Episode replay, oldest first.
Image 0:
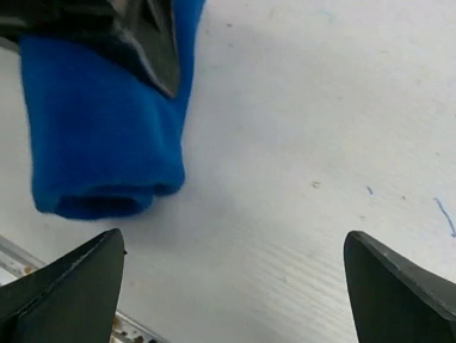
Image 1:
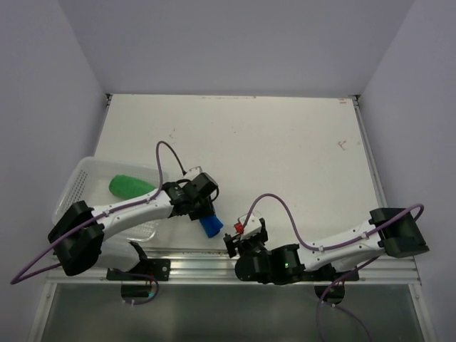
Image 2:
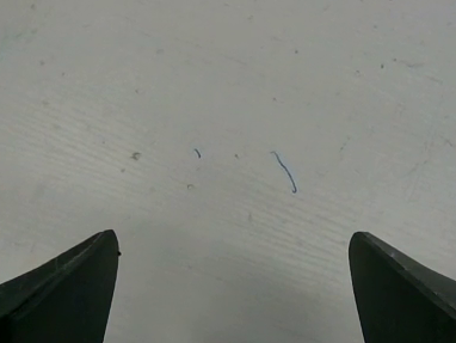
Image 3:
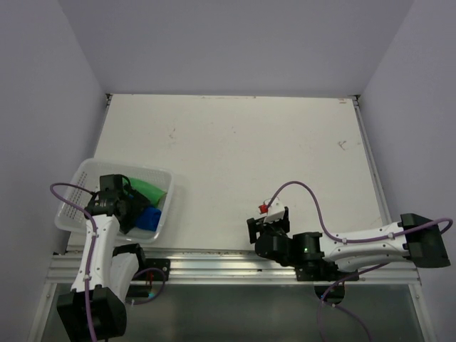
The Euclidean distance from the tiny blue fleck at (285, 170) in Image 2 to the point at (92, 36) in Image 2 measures 12.8 cm.
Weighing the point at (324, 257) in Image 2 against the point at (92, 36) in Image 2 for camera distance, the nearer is the point at (324, 257) in Image 2.
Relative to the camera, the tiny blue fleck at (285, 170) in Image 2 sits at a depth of 23.4 cm.
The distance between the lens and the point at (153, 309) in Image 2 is 21.7 cm.
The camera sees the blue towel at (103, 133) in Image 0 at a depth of 19.1 cm.
